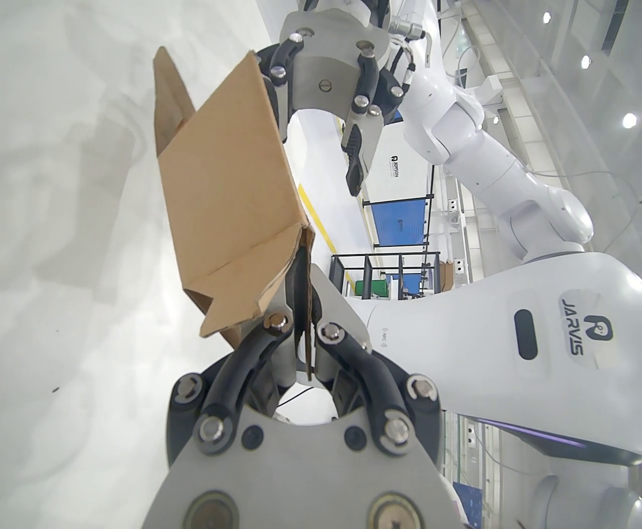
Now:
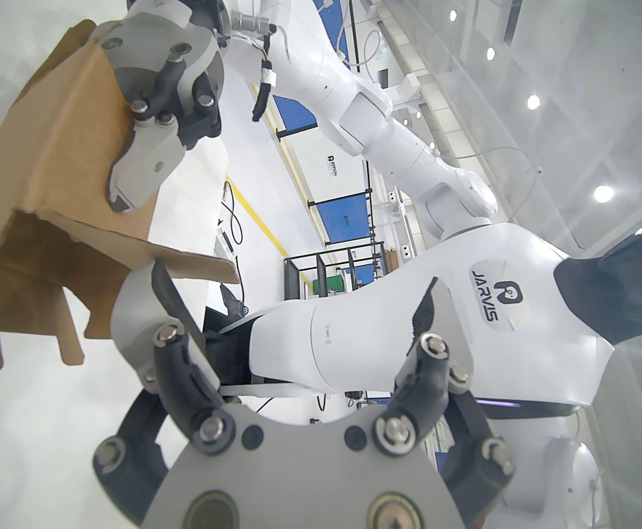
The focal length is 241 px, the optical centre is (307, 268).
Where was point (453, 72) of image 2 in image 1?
[541, 78]
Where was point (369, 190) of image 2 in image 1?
[430, 196]
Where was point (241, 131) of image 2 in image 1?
[310, 126]
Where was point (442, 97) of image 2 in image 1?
[525, 104]
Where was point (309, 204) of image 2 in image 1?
[363, 203]
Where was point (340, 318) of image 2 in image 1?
[399, 324]
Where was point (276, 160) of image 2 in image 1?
[339, 156]
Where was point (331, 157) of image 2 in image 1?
[394, 157]
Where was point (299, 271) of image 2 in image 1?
[344, 270]
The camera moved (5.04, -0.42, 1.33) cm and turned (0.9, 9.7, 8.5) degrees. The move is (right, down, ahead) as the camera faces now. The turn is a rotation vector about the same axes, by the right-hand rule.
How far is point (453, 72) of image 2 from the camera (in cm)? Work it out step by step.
In image 1: (541, 78)
Lens distortion: too large to triangulate
Estimated depth ≈ 386.7 cm
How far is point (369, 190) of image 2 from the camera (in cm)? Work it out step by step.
In image 1: (430, 196)
Lens distortion: small
Corrected for the turn = (430, 196) rotated by (-0.9, -9.7, -8.5) degrees = (371, 191)
Parallax in x = 371 − 369 = 2 px, too small to triangulate
Estimated depth ≈ 378.0 cm
